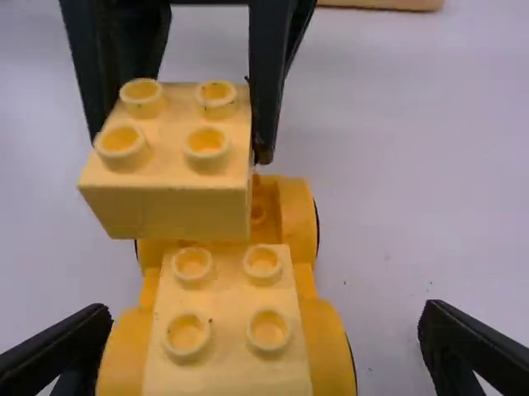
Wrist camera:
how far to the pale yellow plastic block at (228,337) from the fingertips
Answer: around 0.030 m
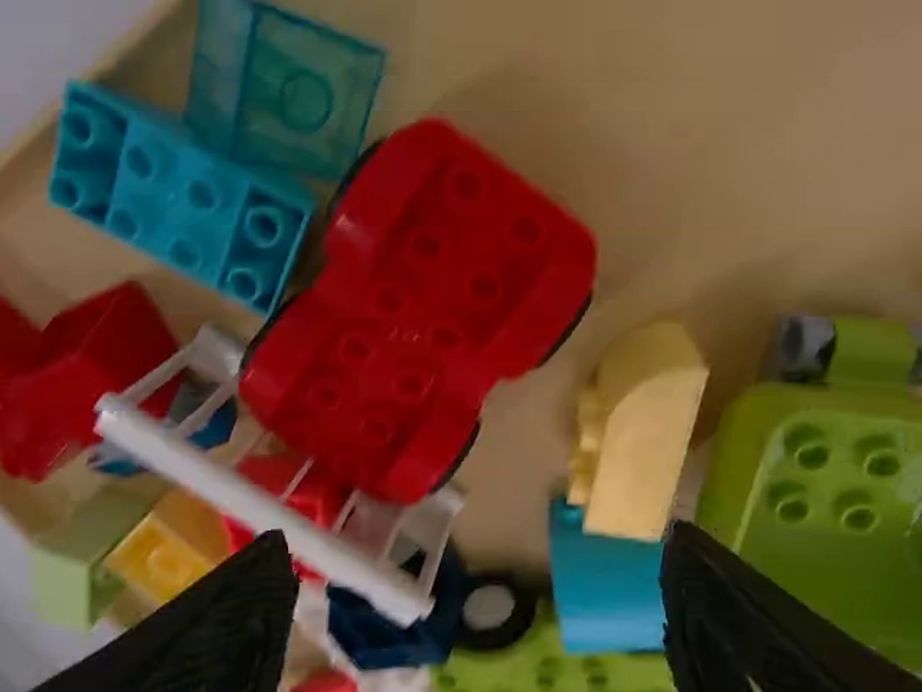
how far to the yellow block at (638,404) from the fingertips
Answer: around 0.056 m
